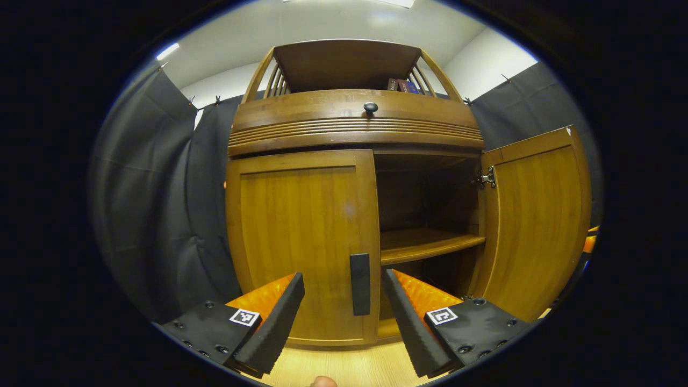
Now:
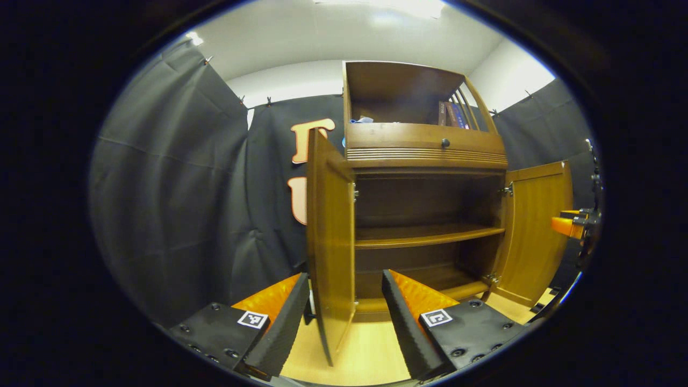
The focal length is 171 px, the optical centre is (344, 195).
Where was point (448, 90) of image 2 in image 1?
[402, 66]
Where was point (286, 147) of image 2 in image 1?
[224, 146]
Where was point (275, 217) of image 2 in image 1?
[216, 223]
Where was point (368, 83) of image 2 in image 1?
[307, 66]
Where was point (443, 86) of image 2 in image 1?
[396, 63]
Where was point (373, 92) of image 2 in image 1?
[315, 77]
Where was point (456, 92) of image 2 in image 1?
[413, 70]
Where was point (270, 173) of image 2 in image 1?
[210, 175]
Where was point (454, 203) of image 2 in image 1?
[413, 201]
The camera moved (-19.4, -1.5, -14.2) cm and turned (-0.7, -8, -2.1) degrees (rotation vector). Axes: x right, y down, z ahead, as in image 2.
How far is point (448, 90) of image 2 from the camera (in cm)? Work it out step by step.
Match in image 1: (402, 66)
Lens distortion: too large to triangulate
Estimated depth ≈ 64.2 cm
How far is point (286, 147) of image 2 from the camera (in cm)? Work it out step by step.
Match in image 1: (224, 146)
Lens distortion: too large to triangulate
Estimated depth ≈ 97.7 cm
